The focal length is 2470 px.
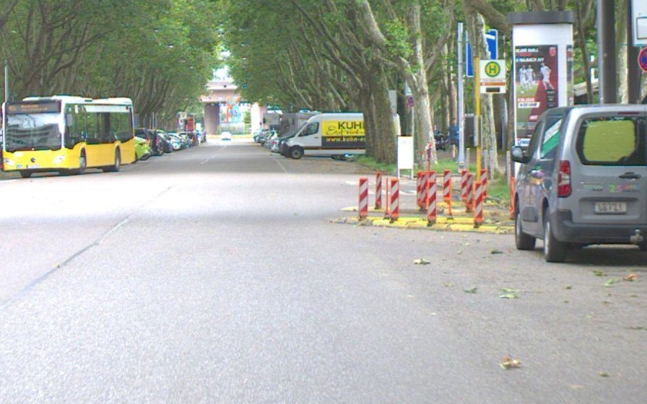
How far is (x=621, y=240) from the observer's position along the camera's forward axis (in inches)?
1089

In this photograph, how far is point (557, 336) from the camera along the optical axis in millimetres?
18392

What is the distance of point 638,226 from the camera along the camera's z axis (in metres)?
27.4

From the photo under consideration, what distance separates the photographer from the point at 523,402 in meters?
14.1

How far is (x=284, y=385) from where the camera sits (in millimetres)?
14827

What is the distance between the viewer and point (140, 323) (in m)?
19.5

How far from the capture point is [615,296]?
2250 cm

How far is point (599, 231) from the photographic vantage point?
89.4ft
